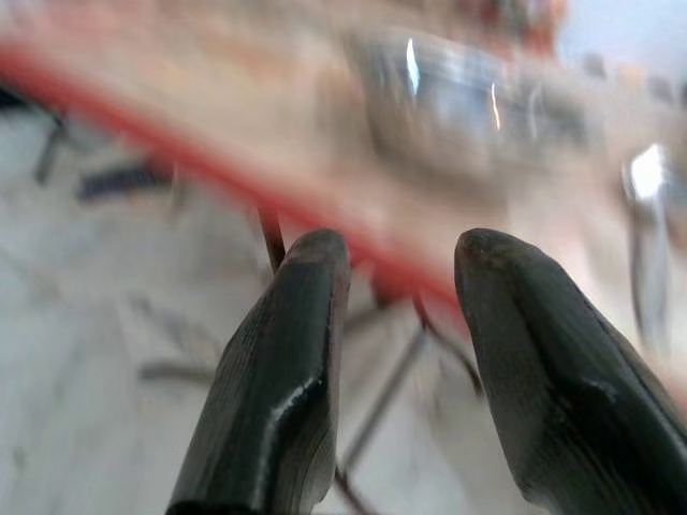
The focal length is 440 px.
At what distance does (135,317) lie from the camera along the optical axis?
40.78 inches

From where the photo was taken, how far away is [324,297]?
0.222ft

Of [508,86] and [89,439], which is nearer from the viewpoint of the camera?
[508,86]

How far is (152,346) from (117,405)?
0.150 m

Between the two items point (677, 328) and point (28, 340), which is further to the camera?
point (28, 340)

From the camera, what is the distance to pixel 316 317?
0.206 feet

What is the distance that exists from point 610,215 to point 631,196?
0.78 inches

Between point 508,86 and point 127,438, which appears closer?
point 508,86

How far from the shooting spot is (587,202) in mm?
275

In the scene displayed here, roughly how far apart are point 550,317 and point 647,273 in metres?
0.217

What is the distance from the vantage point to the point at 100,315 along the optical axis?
39.95 inches

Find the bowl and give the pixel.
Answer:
[462, 90]

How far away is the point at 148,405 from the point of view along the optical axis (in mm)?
878

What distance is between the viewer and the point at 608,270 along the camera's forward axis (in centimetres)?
23.3

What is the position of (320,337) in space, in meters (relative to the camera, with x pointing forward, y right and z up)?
(0.060, -0.003, -0.012)

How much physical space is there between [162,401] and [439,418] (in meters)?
0.575

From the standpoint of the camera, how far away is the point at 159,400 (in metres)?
0.888

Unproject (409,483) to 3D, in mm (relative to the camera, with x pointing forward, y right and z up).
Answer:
(827, 128, -437)
